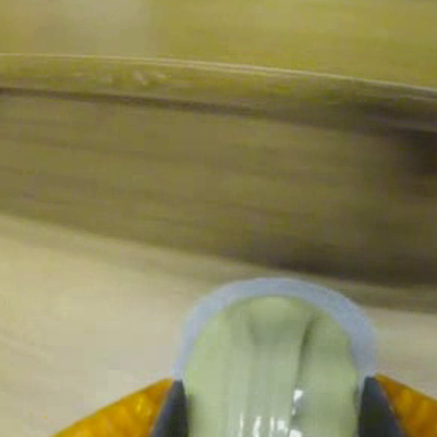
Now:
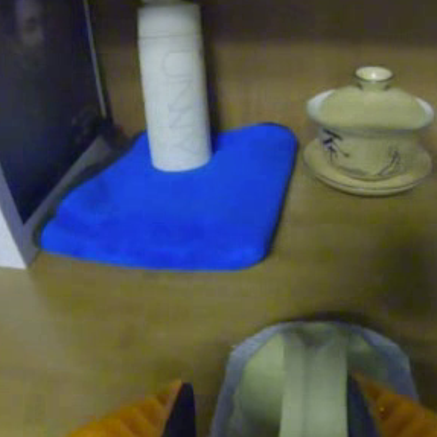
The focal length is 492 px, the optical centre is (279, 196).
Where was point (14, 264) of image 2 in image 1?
out of view
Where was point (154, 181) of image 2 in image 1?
out of view
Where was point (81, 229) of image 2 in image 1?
out of view
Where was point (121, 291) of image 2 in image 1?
out of view
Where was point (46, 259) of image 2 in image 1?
out of view
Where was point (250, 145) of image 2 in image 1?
out of view
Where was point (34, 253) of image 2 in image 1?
out of view
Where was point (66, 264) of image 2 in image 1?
out of view
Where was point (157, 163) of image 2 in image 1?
out of view
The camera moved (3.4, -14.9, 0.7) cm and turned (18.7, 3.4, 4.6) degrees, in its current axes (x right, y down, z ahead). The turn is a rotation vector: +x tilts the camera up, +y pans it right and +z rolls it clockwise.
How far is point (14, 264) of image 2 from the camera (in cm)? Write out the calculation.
Same point in image 1: out of view, so can't triangulate
Depth by eye ≈ 25.5 cm
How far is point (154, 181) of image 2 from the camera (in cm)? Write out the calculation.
Same point in image 1: out of view, so can't triangulate
Depth by eye ≈ 31.4 cm
